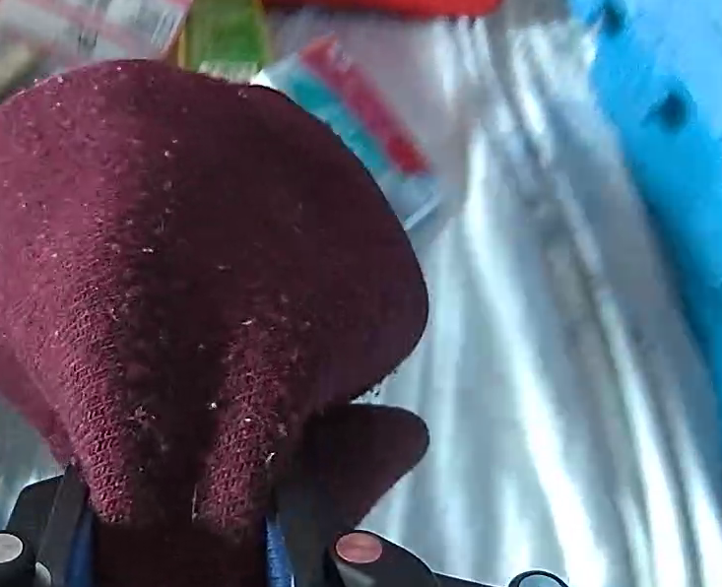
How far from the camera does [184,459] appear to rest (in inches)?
3.70

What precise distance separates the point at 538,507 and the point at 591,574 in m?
0.039

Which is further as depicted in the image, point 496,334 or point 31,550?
point 496,334

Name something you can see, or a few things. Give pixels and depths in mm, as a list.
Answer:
- maroon knit hat (182, 291): 99 mm

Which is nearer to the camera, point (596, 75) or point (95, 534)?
point (95, 534)

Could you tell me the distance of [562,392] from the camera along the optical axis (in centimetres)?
28.1

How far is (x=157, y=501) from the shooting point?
90 mm

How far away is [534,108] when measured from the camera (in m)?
0.443

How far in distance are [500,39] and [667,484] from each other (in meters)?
0.405

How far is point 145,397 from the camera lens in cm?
9.3

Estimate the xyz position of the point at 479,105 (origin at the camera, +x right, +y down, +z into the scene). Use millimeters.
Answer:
(92, -133, 425)

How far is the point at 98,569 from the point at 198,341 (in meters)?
0.042

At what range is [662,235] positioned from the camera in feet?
1.209

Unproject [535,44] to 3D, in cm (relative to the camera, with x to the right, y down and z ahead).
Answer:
(17.7, -22.5, 52.6)

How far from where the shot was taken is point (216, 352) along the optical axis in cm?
10.0

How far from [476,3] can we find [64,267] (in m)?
0.491

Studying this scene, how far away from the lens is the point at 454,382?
27.9cm

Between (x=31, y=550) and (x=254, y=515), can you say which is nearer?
(x=31, y=550)
